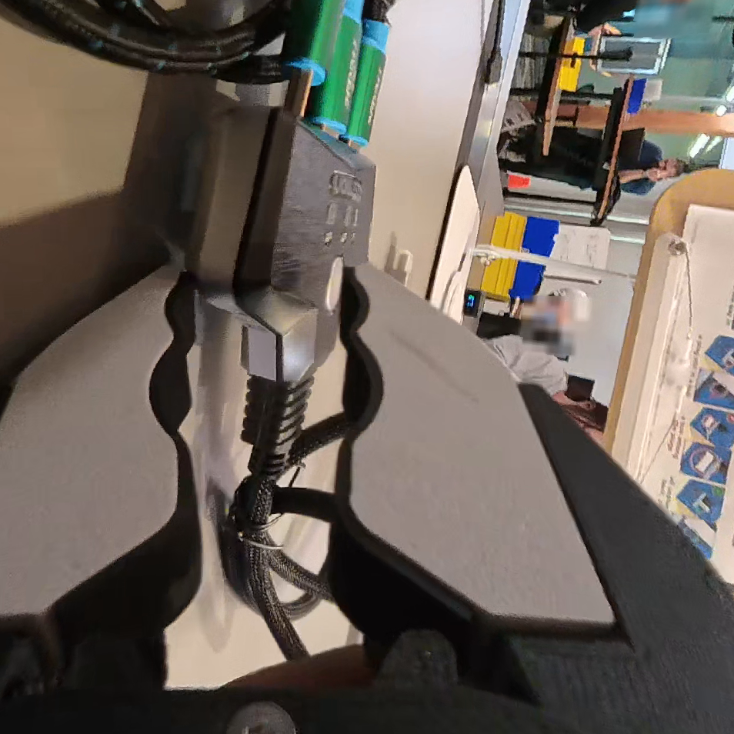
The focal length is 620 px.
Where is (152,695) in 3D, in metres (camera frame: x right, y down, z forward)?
(-0.019, 0.028, 0.054)

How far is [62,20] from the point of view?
0.084 metres

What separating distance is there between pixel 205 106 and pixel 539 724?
133mm

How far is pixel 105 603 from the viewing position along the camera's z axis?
0.215 ft

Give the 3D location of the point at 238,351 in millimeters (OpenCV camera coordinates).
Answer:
(-41, -6, 185)

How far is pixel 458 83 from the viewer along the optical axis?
399 millimetres

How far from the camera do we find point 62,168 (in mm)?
101

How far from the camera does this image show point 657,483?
1.763ft

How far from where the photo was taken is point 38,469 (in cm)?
7.5

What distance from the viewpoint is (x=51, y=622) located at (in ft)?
0.200

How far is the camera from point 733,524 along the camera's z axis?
53.3 cm

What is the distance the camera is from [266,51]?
0.468 ft

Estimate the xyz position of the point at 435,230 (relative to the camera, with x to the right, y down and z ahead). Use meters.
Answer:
(0.043, -0.098, 0.432)
